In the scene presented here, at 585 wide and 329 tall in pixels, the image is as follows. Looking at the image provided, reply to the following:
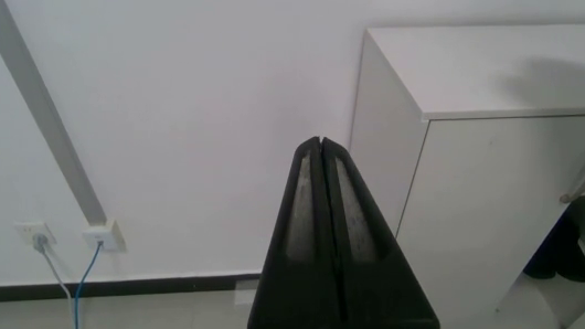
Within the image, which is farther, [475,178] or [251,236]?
[251,236]

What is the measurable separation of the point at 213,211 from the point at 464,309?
0.56 m

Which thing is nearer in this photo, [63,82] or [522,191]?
[522,191]

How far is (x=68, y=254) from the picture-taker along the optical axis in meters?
0.90

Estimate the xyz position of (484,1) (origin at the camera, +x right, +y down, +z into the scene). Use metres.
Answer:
(0.312, -0.265, 0.588)

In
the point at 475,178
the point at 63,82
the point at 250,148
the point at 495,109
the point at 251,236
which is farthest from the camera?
the point at 251,236

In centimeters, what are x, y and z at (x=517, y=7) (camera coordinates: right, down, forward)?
(37.3, -26.1, 59.8)

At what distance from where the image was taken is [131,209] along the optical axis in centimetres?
81.7

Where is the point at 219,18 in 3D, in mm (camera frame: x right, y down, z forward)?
(-115, -228, 565)

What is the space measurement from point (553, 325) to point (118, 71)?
1073 mm

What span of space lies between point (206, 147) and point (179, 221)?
0.24 meters

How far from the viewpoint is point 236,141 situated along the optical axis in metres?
0.72

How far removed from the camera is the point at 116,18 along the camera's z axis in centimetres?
55.2

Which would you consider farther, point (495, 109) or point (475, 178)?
point (475, 178)

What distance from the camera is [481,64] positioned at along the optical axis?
466mm

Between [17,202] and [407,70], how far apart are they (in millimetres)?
838

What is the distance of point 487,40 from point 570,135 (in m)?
0.20

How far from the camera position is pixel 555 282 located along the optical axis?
0.84m

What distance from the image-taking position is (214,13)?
1.839ft

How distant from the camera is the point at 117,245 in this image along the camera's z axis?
0.87 metres

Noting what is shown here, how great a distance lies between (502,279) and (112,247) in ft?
2.75

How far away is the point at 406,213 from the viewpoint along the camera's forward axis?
0.47 metres

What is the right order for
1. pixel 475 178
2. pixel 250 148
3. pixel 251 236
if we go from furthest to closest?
pixel 251 236 > pixel 250 148 > pixel 475 178
